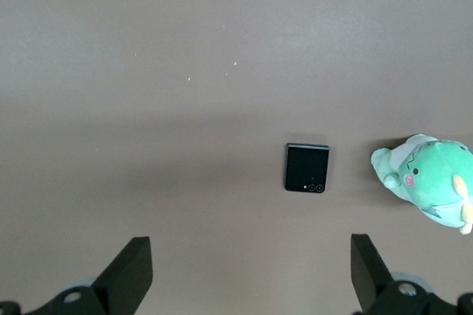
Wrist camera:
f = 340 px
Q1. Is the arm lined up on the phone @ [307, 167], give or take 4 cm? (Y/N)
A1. N.

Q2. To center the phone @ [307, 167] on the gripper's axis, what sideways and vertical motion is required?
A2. 7.2 cm right, 7.3 cm down.

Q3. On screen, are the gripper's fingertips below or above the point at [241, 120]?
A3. Below.

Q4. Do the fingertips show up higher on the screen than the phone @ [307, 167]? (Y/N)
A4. N.

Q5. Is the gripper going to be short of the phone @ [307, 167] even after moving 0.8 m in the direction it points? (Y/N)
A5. N.

